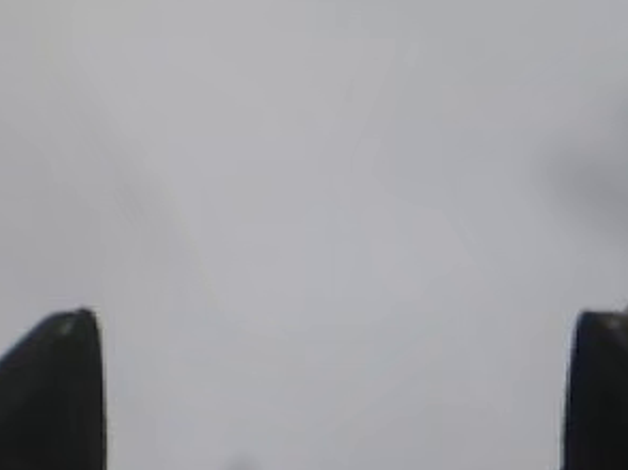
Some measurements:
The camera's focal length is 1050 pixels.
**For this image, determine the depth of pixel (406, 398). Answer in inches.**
Approximately 11.2 inches.

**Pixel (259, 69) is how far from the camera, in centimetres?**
Around 33.3 centimetres.

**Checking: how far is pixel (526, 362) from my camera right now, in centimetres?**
It's about 28.6 centimetres away.

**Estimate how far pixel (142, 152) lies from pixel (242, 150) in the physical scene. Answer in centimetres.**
About 3.1 centimetres.

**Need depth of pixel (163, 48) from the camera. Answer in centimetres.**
Close to 34.0 centimetres.

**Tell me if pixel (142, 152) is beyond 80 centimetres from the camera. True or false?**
false

